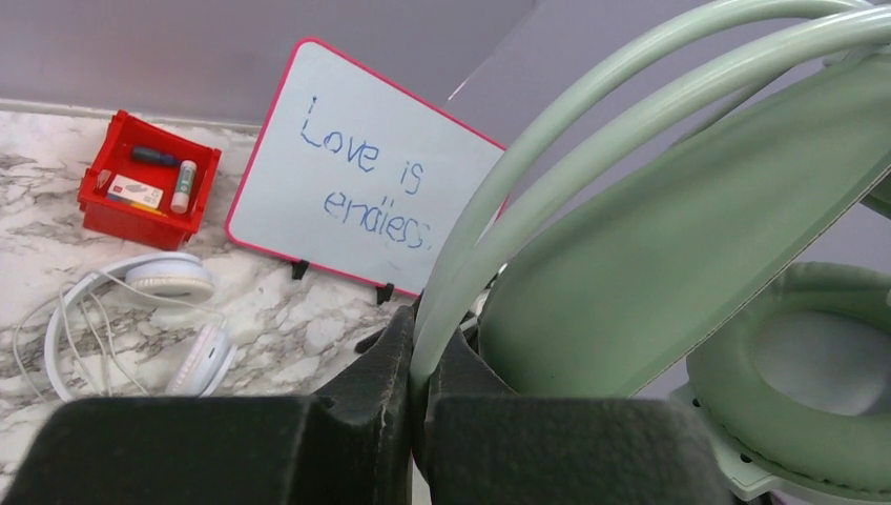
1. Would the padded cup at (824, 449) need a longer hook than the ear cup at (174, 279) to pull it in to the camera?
No
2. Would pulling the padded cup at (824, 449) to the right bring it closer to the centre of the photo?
No
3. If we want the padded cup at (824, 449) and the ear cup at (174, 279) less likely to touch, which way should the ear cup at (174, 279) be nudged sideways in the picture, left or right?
Left
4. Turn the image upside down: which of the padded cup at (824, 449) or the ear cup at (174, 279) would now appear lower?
The ear cup
